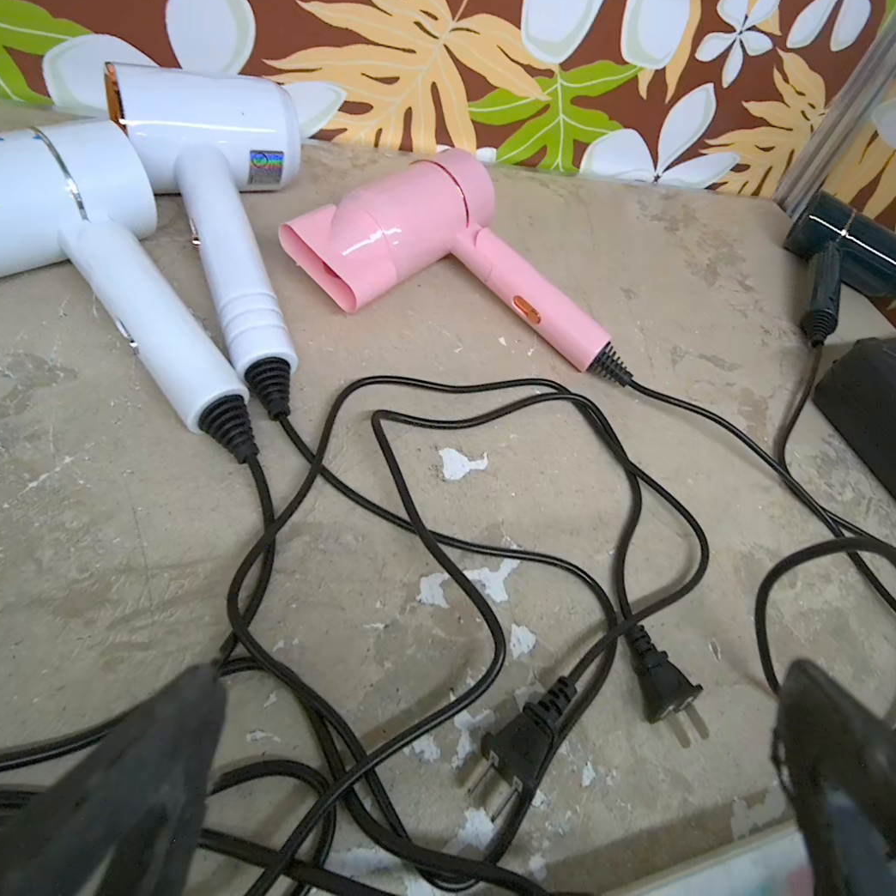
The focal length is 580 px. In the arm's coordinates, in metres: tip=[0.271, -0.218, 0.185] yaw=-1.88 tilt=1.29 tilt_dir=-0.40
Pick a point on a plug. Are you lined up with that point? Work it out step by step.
Plug: pixel (668, 690)
Spot straight below the gripper: (355, 873)
Error right in the image ~ 0.134 m
Error up in the image ~ 0.067 m
Image right, in the arm's axes = (cos(yaw), sin(yaw)) = (cos(-1.88), sin(-1.88)) = (-0.304, -0.953)
Image up, in the arm's axes = (-sin(yaw), cos(yaw)) = (0.953, -0.304)
Move = error right * image right + error up * image up = 0.134 * (-0.304, -0.953) + 0.067 * (0.953, -0.304) = (0.023, -0.148) m
New position = tip + move = (0.271, -0.218) + (0.023, -0.148) = (0.294, -0.366) m
Distance to move = sqrt(0.023**2 + (-0.148)**2) = 0.150 m
Lined up (within 0.02 m)? 0.150 >= 0.02, so no
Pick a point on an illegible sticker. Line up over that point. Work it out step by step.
Illegible sticker: pixel (263, 160)
Spot straight below the gripper: (355, 873)
Error right in the image ~ -0.139 m
Error up in the image ~ 0.356 m
Image right, in the arm's axes = (cos(yaw), sin(yaw)) = (cos(-1.88), sin(-1.88)) = (-0.304, -0.953)
Image up, in the arm's axes = (-sin(yaw), cos(yaw)) = (0.953, -0.304)
Move = error right * image right + error up * image up = -0.139 * (-0.304, -0.953) + 0.356 * (0.953, -0.304) = (0.382, 0.024) m
New position = tip + move = (0.271, -0.218) + (0.382, 0.024) = (0.653, -0.194) m
Distance to move = sqrt(0.382**2 + 0.024**2) = 0.383 m
Lined up before moving (within 0.02 m)? 0.383 >= 0.02, so no
